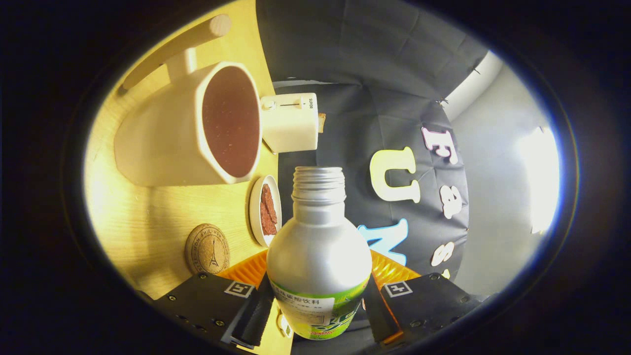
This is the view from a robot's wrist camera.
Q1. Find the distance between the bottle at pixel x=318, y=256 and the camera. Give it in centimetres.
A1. It's roughly 7.3 centimetres from the lens.

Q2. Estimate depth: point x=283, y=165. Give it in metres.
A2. Approximately 0.710 metres.

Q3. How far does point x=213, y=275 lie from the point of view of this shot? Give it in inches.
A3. Depth: 2.6 inches.

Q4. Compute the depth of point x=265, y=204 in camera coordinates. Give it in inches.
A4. It's 14.5 inches away.

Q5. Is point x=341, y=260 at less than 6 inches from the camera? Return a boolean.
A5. true

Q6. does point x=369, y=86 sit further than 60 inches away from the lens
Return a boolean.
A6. false

